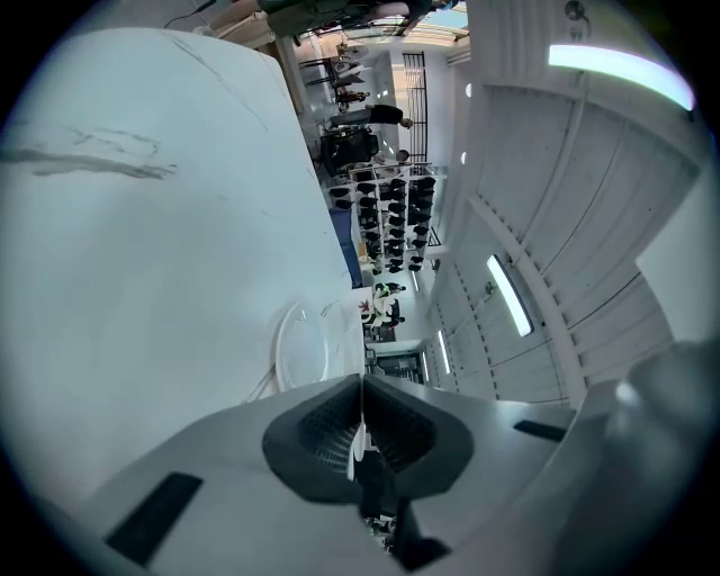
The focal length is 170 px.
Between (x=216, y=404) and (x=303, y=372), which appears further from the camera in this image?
(x=303, y=372)

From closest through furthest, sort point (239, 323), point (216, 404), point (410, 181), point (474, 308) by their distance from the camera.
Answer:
point (216, 404) → point (239, 323) → point (410, 181) → point (474, 308)

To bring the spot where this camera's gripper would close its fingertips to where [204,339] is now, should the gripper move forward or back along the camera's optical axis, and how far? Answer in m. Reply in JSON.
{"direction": "back", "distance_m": 0.020}

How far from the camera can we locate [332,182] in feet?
7.733

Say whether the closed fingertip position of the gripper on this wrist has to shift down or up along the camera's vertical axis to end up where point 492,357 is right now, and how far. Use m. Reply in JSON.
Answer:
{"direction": "down", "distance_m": 1.178}

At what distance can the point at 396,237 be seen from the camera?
285.0 centimetres

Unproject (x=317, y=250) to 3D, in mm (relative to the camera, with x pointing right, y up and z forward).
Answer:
(-83, 84, 339)

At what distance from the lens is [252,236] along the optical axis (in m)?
0.151

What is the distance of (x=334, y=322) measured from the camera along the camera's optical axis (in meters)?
0.408

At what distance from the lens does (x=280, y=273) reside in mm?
200

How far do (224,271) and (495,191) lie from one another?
11.016 feet

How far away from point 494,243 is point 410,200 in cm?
158.4

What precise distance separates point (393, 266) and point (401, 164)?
6.308ft

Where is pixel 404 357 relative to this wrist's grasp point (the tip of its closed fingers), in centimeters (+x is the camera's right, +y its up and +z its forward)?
(130.5, -182.1, 442.3)

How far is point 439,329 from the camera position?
14.104ft

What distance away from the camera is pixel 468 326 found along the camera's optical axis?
10.565 feet

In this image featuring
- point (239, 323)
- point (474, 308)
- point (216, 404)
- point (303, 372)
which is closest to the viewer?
point (216, 404)

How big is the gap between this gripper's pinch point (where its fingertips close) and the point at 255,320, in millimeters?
115

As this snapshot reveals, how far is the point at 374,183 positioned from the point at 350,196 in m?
0.378

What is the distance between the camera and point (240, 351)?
12.1 centimetres

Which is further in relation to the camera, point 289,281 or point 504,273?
point 504,273

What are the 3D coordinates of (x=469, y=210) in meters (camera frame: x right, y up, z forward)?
(2.207, 1.588, 2.819)

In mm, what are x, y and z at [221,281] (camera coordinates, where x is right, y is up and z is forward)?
(-107, 7, 111)

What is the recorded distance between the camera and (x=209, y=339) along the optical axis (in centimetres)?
9.4

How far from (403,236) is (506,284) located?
1.769 meters

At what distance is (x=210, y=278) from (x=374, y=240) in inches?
114.06

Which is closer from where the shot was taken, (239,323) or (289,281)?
(239,323)
